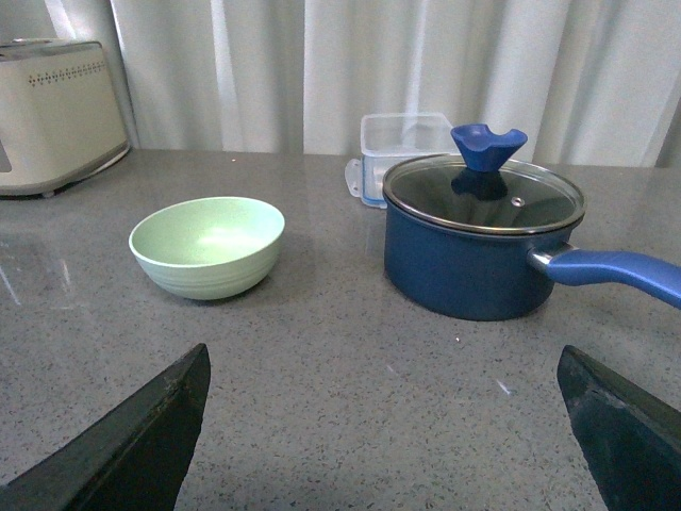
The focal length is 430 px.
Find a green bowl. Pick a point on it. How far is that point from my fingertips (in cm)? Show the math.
Where the fingertips would meet: at (374, 355), depth: about 10.0 cm
Green bowl: at (206, 249), depth: about 42.8 cm
Forward = object depth - fingertip depth = 42.8 - 10.0 = 32.8 cm
Right of the fingertips: about -14.3 cm
Down from the fingertips: about -3.4 cm
Straight-line distance = sqrt(forward^2 + right^2 + down^2) = sqrt(32.8^2 + (-14.3)^2 + (-3.4)^2) = 35.9 cm
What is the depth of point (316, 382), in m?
0.296
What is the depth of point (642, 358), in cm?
31.7
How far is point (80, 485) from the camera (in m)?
0.059
